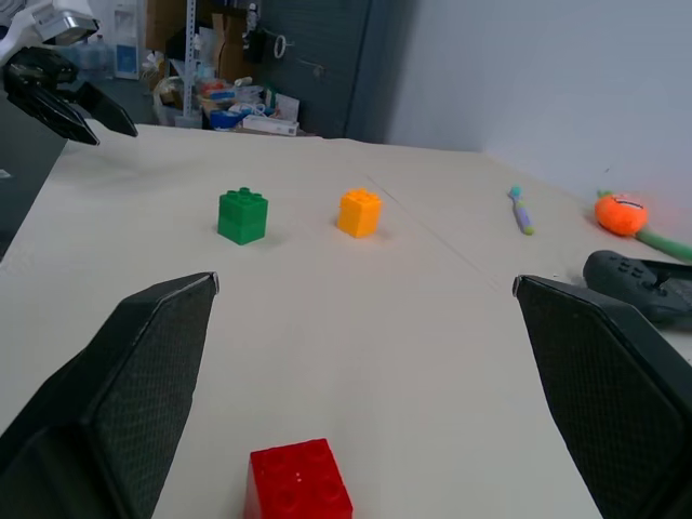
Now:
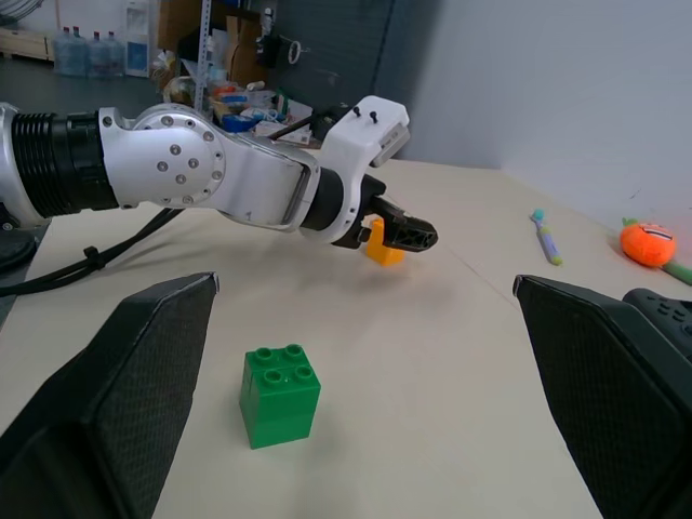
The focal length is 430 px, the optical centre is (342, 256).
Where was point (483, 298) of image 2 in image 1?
[452, 265]
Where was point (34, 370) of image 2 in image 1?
[18, 330]
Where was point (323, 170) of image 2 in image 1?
moved
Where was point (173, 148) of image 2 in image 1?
moved
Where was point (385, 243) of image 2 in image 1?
moved
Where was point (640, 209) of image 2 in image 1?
[615, 182]
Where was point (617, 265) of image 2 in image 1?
[590, 234]
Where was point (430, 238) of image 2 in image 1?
moved
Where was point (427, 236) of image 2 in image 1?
moved
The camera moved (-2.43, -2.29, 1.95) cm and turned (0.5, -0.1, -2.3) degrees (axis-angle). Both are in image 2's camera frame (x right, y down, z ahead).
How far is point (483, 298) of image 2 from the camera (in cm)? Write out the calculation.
Match in image 1: (452, 265)
Lens distortion: small
With the camera's turn undone = (452, 265) rotated by (-0.5, 0.1, 2.3) degrees = (452, 273)
Disparity in x = 452 − 483 = -31 px
Pixels from centre = 452 − 342 = 110 px
Depth = (focal length × move right − pixels from centre × move ahead) / disparity = (430 × (-2.43) − 110 × 1.95) / (-31) = (-1044.9 − 214.5) / (-31) = -1259.4 / (-31) = 40.6 cm
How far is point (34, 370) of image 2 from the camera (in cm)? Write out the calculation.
Match in image 1: (18, 330)
Lens distortion: too large to triangulate
Depth ≈ 22.2 cm
